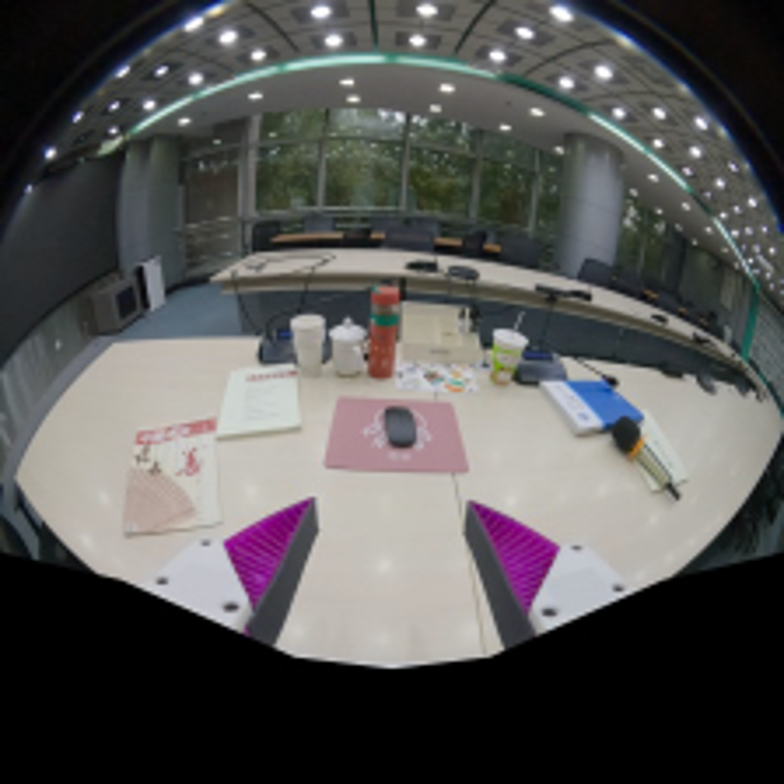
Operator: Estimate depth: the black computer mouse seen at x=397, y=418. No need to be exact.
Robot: Approx. 614 mm.
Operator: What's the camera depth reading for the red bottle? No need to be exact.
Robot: Approx. 657 mm.
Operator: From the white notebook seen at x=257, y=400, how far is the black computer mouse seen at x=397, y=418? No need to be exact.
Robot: Approx. 317 mm.
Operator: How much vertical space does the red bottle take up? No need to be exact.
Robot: Approx. 218 mm.
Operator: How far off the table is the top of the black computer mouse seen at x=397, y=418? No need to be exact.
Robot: Approx. 22 mm.
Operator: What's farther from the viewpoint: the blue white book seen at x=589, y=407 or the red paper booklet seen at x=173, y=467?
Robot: The blue white book.
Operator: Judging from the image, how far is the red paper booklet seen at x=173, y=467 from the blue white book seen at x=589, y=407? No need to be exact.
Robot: Approx. 963 mm.
